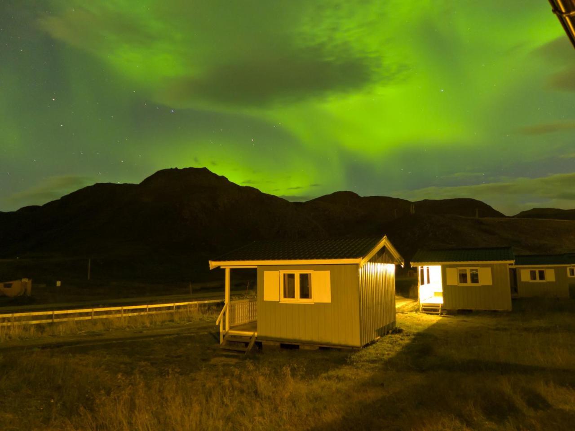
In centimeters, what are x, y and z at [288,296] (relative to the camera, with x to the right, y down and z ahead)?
(4, 321, 1559)

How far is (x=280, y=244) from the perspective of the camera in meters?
17.8

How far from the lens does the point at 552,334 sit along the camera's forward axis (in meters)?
15.9

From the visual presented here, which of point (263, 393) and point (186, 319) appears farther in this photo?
point (186, 319)

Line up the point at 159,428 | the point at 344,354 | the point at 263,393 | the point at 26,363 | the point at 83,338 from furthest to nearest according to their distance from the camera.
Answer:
the point at 83,338, the point at 344,354, the point at 26,363, the point at 263,393, the point at 159,428

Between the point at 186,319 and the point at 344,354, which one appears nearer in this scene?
the point at 344,354

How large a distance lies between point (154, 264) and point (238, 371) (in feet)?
221

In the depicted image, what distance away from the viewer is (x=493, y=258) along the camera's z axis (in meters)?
23.5

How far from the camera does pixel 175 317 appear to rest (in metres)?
23.9

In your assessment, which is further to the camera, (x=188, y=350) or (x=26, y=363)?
(x=188, y=350)

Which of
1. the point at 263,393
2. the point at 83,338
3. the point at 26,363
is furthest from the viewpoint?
the point at 83,338

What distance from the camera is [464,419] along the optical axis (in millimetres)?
7090

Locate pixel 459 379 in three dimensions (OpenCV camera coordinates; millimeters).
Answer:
(4199, 4002, 9594)

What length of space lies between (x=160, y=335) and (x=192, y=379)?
8.74 meters

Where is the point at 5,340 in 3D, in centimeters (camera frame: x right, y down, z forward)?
(-1289, 569, 1797)

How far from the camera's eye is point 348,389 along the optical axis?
9.47 metres

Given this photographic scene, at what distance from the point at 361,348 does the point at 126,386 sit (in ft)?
26.2

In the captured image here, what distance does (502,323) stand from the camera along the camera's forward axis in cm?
1978

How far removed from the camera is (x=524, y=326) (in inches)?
733

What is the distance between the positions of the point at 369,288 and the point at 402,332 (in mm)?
4205

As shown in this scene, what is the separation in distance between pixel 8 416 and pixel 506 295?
2437 cm

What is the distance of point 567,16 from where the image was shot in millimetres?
4152

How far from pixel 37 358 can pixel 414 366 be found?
11.4m
